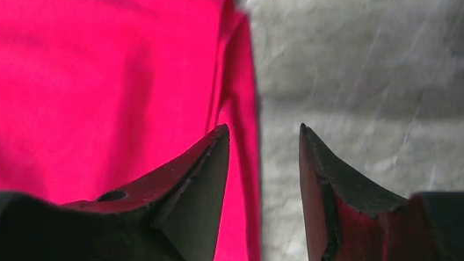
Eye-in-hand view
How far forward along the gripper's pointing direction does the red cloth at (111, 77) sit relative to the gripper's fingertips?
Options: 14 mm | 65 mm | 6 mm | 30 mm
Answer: 30 mm
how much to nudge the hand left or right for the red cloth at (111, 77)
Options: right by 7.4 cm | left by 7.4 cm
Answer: left by 7.4 cm
